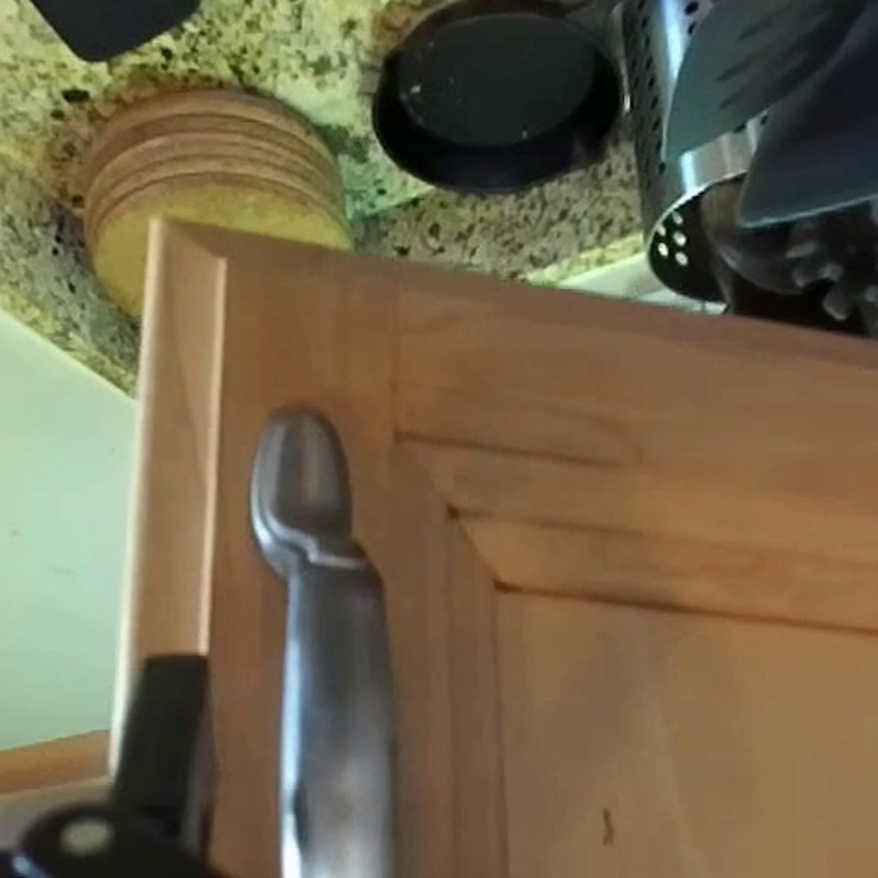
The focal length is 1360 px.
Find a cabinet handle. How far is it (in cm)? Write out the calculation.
Location: (338, 725)
Endpoints: (282, 677), (391, 669)
Apparent size = sqrt((391 - 282)^2 + (677 - 669)^2) = 109 px
Actual size: about 1.4 cm
Distance from the camera = focal length * actual size / apparent size = 1360 * 1.4 / 109 = 17.5 cm
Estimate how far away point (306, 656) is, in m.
0.174
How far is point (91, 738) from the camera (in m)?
0.578
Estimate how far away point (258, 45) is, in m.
0.899
